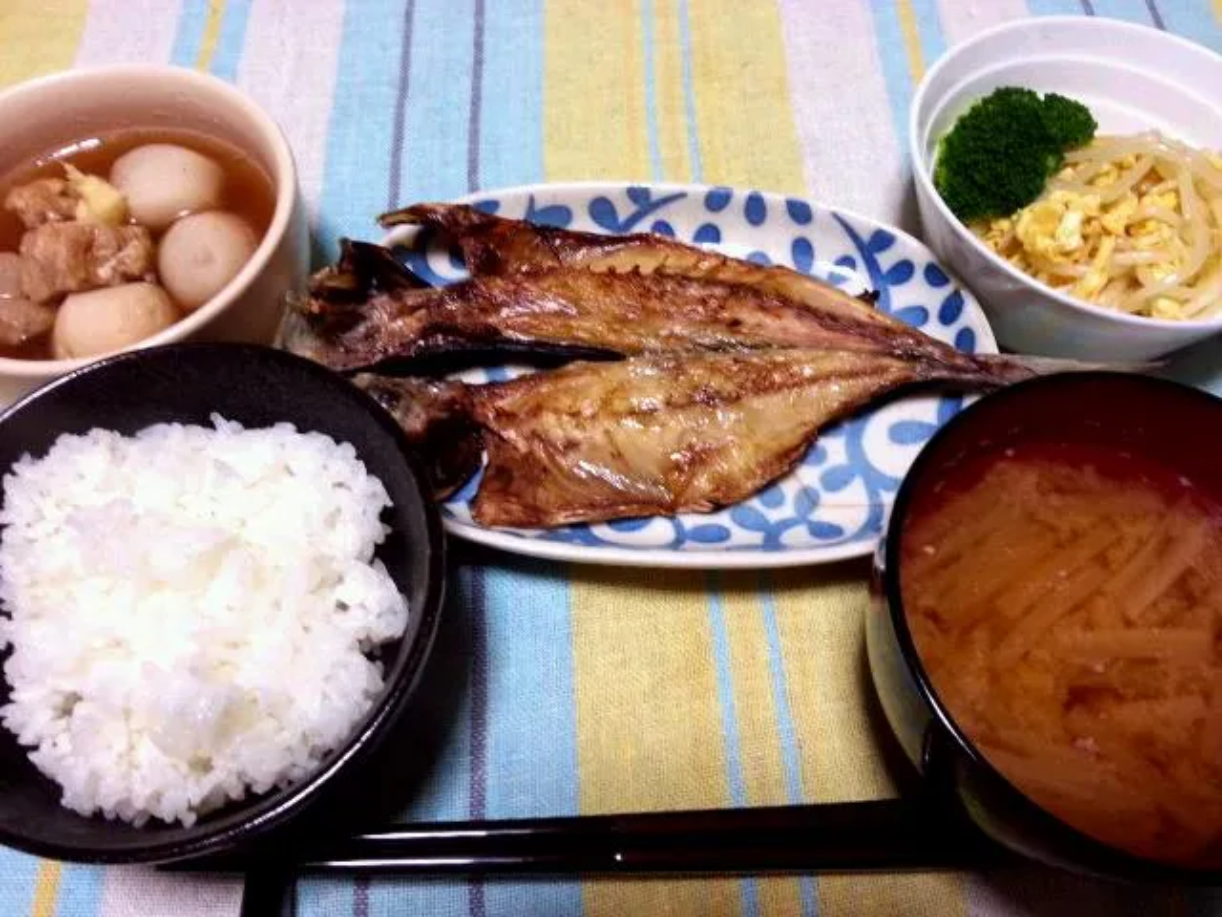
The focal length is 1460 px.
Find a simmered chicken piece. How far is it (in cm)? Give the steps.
Pixel: (83, 258)
Endpoints: (23, 264), (151, 249)
Apparent size = sqrt((151 - 23)^2 + (264 - 249)^2) = 129 px
Actual size ≈ 3.7 cm
Depth = focal length * actual size / apparent size = 1460 * 3.7 / 129 = 41.9 cm
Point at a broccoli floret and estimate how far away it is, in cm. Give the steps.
Pixel: (1007, 151)
Endpoints: (942, 195), (1077, 102)
Apparent size = sqrt((1077 - 942)^2 + (195 - 102)^2) = 164 px
Actual size ≈ 5.2 cm
Depth = focal length * actual size / apparent size = 1460 * 5.2 / 164 = 46.3 cm
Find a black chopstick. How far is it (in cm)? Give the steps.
Pixel: (650, 847)
Endpoints: (174, 864), (982, 835)
Apparent size = sqrt((982 - 174)^2 + (864 - 835)^2) = 809 px
Actual size ≈ 20.1 cm
Depth = focal length * actual size / apparent size = 1460 * 20.1 / 809 = 36.3 cm
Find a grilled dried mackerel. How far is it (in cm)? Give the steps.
Pixel: (583, 318)
Endpoints: (296, 306), (1030, 369)
Apparent size = sqrt((1030 - 296)^2 + (369 - 306)^2) = 737 px
Actual size ≈ 22.6 cm
Depth = focal length * actual size / apparent size = 1460 * 22.6 / 737 = 44.8 cm
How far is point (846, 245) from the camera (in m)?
0.48
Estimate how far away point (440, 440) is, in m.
0.43
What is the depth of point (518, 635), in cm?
41.7
